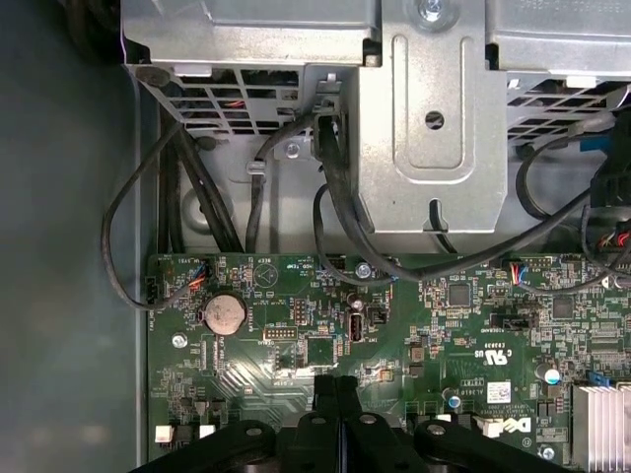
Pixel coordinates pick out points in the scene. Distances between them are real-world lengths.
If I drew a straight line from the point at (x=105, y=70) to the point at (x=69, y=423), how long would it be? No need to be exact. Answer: 137 mm.
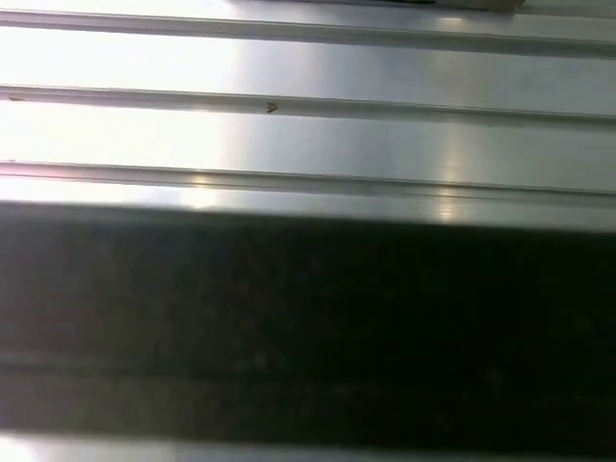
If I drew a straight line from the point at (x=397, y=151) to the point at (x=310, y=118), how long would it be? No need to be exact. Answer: 49 mm.
